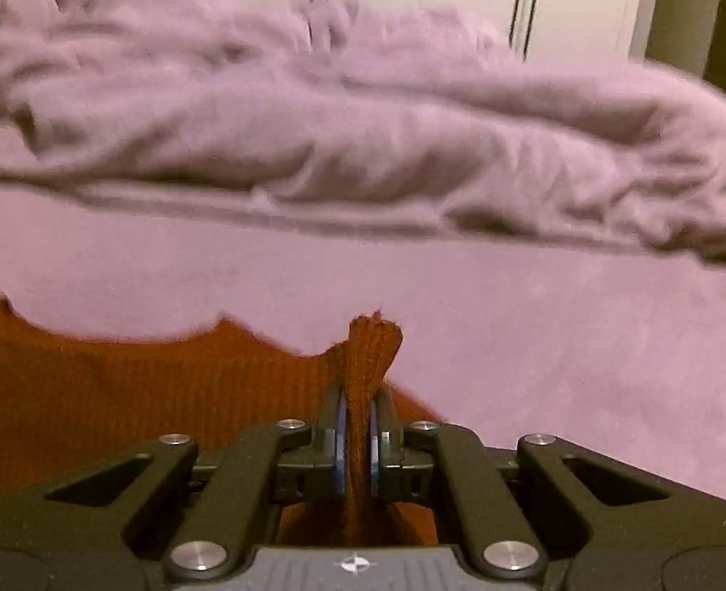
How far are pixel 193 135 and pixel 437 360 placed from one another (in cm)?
33.3

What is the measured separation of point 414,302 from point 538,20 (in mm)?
1816

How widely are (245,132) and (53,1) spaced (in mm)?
811

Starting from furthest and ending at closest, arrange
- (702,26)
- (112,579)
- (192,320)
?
1. (702,26)
2. (192,320)
3. (112,579)

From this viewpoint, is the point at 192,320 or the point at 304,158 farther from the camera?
the point at 304,158

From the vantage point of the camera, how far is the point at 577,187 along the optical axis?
50.8 cm

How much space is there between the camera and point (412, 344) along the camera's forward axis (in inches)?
14.13

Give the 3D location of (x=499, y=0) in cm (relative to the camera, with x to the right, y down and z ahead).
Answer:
(52.6, -111.2, 174.3)

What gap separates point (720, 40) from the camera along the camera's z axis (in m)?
2.688

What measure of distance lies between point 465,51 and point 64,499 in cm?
91.1

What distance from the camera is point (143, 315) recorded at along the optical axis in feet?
1.166

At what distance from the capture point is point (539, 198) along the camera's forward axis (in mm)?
502

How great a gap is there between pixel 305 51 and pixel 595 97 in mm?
450

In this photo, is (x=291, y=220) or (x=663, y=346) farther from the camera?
(x=291, y=220)

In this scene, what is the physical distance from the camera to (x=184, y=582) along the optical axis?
53 mm

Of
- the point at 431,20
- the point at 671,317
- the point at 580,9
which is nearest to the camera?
the point at 671,317

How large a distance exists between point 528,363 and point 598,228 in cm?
23.9

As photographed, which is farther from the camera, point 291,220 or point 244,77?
point 244,77

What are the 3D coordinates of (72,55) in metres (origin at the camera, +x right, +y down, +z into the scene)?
(-0.411, -0.335, 0.610)

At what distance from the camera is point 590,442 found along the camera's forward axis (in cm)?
28.7

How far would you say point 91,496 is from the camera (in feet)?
0.237

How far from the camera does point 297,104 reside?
505mm

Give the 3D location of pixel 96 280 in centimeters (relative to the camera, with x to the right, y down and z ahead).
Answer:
(-21.1, -1.0, 38.4)
